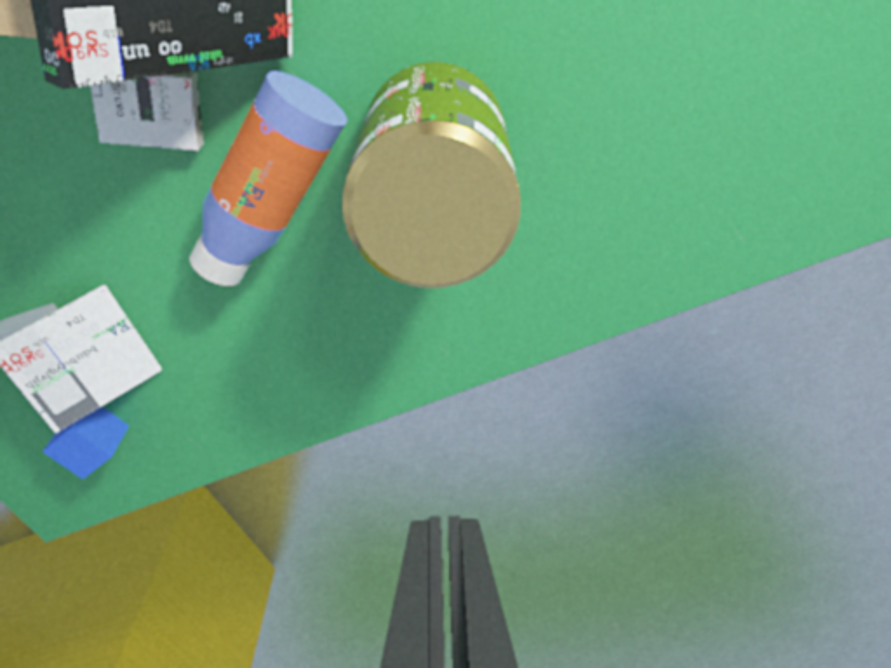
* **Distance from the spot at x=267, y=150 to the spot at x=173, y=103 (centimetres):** 6.2
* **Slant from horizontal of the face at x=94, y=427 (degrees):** 90
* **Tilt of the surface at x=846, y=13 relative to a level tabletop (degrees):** 0
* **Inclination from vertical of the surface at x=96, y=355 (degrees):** 56
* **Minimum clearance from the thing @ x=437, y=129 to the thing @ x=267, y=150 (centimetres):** 0.9
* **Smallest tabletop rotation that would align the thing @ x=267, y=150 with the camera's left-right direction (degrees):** 57
